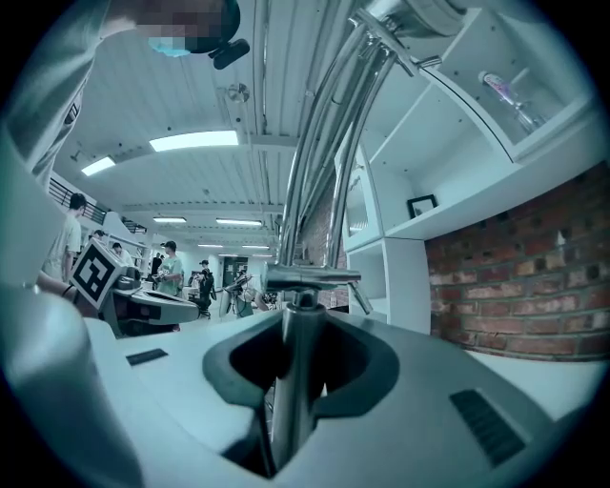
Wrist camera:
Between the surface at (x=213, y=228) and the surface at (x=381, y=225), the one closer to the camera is the surface at (x=381, y=225).
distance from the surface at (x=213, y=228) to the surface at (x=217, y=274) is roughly 1.3 m
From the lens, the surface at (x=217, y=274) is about 3.5 m away.
